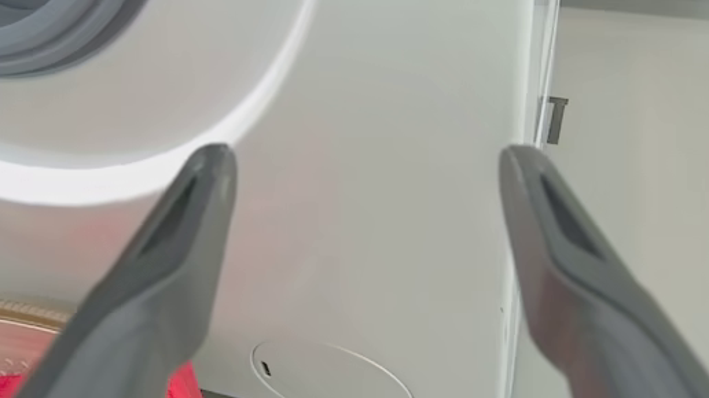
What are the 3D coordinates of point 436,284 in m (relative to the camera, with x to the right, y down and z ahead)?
(0.038, 0.039, 0.326)

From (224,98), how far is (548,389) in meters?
0.33

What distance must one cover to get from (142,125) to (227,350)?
163 mm

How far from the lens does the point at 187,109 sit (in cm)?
30.6

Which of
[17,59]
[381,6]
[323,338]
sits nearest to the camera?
[381,6]

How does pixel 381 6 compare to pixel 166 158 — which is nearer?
pixel 381 6

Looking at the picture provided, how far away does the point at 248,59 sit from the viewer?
0.28 m

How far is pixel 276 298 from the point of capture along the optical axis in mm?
368

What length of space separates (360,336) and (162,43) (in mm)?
189

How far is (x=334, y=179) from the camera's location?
0.29 metres

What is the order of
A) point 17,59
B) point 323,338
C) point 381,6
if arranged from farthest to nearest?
point 323,338 > point 17,59 > point 381,6

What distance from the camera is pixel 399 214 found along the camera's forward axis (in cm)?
29.8

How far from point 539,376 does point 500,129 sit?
30.5 cm

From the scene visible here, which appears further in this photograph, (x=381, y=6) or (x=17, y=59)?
(x=17, y=59)

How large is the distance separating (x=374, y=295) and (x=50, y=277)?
210 mm

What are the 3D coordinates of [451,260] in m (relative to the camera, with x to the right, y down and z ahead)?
(0.043, 0.026, 0.311)

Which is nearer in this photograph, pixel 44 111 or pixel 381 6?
pixel 381 6

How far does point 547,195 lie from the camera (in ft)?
0.34

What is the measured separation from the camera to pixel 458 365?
0.37 metres

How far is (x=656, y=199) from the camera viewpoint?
2.018 ft

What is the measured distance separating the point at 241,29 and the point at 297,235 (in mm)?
104

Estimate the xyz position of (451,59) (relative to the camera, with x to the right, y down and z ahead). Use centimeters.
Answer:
(3.4, -5.0, 23.5)

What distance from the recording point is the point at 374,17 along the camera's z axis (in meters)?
0.23
